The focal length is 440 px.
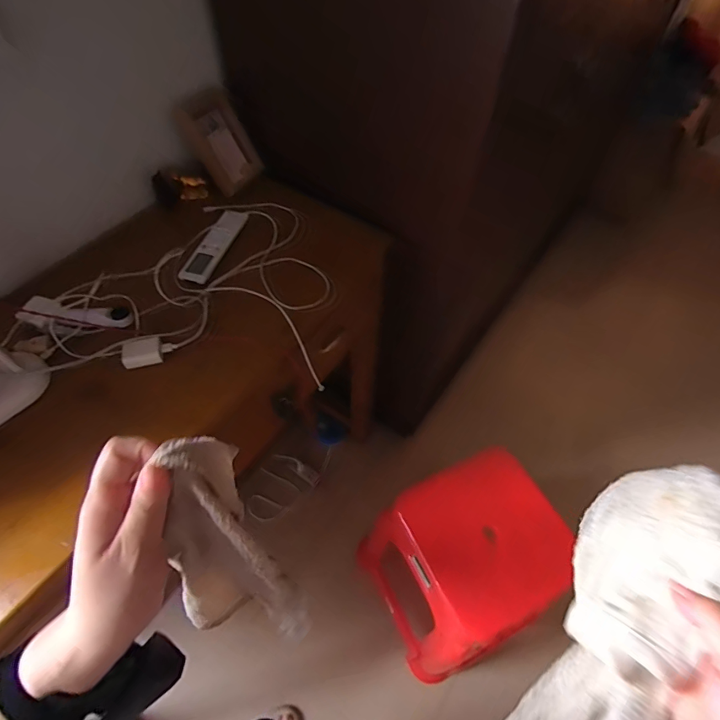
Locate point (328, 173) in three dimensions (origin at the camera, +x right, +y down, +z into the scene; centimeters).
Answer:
(-7.4, -44.4, 105.7)

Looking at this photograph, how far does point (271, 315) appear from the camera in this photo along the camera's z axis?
72.4 centimetres

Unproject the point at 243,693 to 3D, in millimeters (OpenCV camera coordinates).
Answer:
(-285, 820, 1088)

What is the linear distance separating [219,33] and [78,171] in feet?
1.227

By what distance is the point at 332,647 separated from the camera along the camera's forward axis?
4.068ft

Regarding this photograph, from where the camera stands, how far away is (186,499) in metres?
0.278

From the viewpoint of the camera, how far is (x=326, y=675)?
1.186 meters

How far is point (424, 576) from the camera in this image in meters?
0.871

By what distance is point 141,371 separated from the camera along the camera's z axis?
0.669 metres

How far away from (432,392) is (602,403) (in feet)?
3.421

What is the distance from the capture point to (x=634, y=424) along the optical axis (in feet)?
6.087

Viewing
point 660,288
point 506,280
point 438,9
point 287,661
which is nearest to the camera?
point 438,9

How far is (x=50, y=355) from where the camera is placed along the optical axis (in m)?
0.663

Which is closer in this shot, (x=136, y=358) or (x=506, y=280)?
(x=136, y=358)

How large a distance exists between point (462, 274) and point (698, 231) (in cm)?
139.2

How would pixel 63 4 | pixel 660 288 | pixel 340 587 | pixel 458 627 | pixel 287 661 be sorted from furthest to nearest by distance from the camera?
pixel 660 288
pixel 340 587
pixel 287 661
pixel 458 627
pixel 63 4

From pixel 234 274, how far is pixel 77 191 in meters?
0.312

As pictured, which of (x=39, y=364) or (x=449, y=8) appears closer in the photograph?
(x=39, y=364)

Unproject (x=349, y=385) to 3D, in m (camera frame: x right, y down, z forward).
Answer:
(-0.032, 0.079, 1.372)

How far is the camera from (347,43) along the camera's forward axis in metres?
0.963

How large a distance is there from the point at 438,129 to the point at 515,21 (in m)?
0.296

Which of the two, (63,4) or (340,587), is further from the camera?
(340,587)

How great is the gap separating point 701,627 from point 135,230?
968mm
